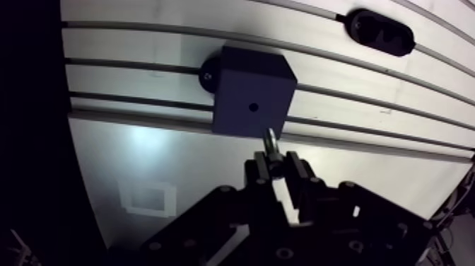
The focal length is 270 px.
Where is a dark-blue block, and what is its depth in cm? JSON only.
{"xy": [251, 85], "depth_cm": 25.7}
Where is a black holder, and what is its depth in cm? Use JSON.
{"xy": [378, 32], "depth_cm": 25.3}
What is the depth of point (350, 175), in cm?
42.1
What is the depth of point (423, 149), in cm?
40.9
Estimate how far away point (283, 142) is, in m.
0.377
